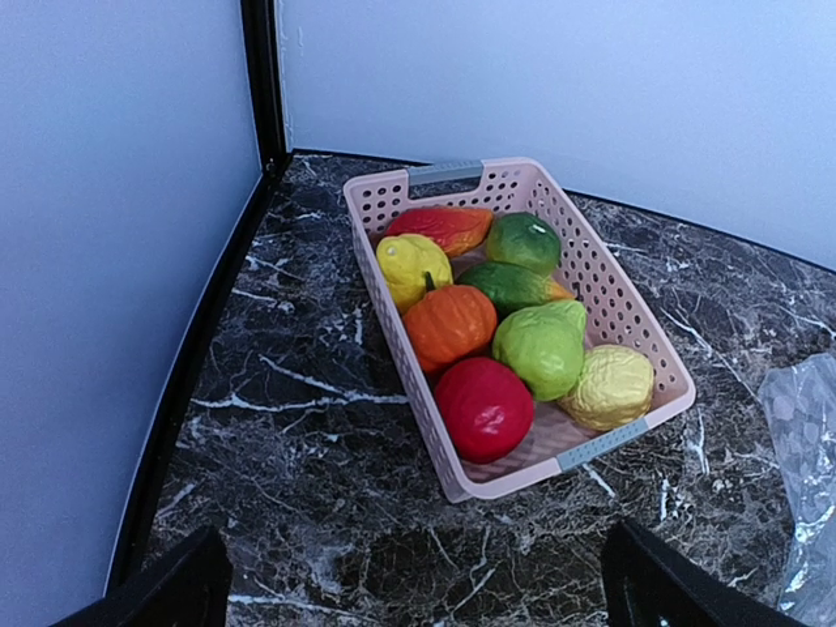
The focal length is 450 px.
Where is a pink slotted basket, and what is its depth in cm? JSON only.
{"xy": [631, 320], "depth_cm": 35.6}
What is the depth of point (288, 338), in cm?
39.3
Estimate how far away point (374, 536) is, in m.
0.303
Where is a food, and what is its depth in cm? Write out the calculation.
Position in the image: (486, 405)
Edges: (463, 361), (508, 452)
Apparent size = sqrt((508 - 463)^2 + (452 - 361)^2) = 102 px
True size: about 7.1 cm
Distance from the camera = focal length * true size / apparent size = 450 * 7.1 / 102 = 31.3 cm
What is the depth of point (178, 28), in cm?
29.7
